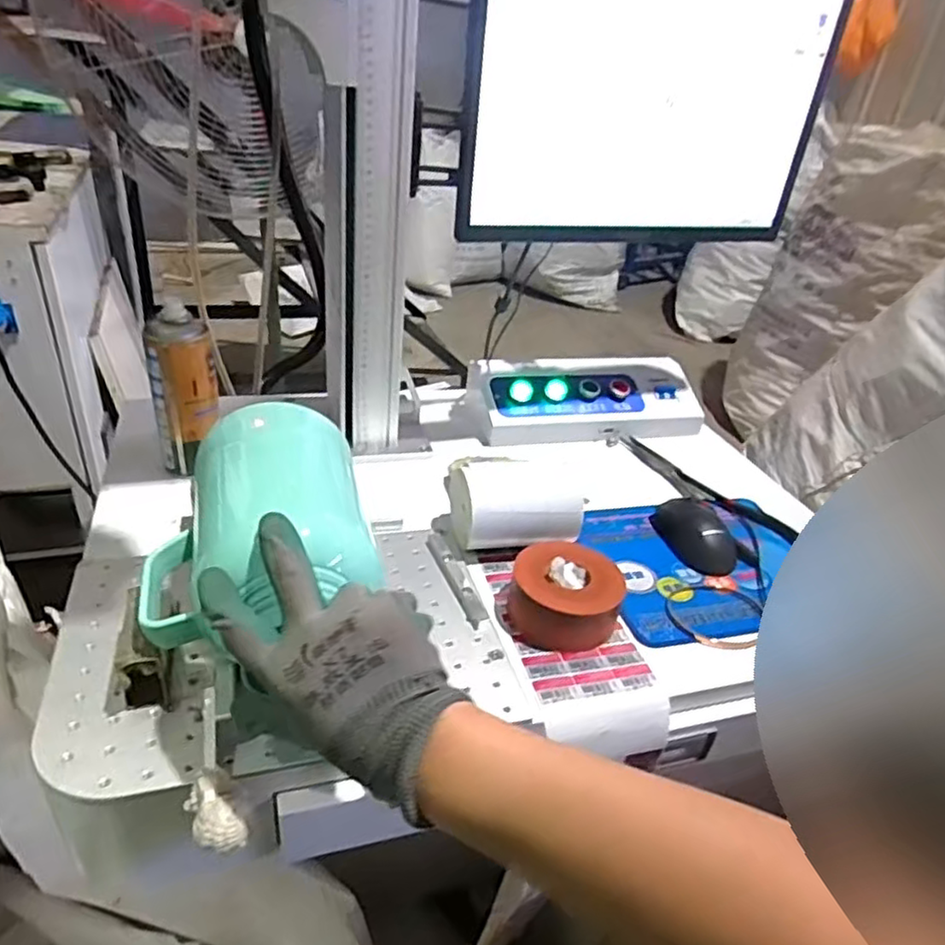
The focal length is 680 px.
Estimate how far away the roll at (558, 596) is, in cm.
59.7
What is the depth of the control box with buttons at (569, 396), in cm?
92.8
